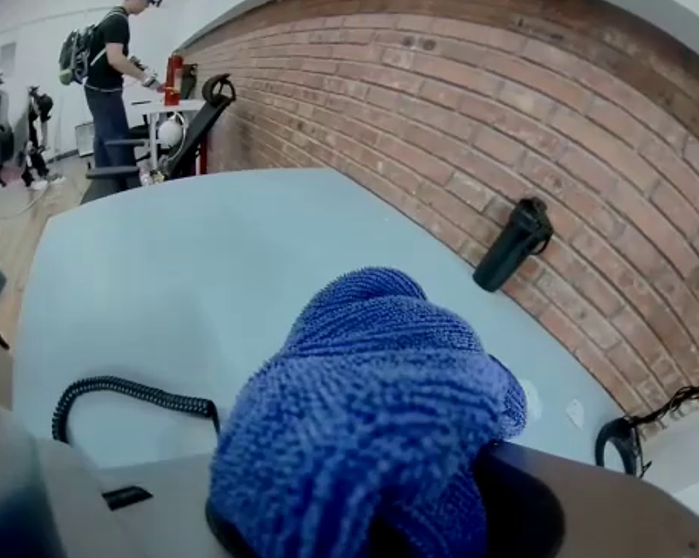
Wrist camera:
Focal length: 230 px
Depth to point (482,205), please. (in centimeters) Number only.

46.2

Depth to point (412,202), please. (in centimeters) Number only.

59.9

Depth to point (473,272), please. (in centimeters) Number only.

48.8

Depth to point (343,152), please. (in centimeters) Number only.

73.6

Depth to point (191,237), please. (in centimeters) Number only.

34.8

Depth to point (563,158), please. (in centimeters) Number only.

30.9

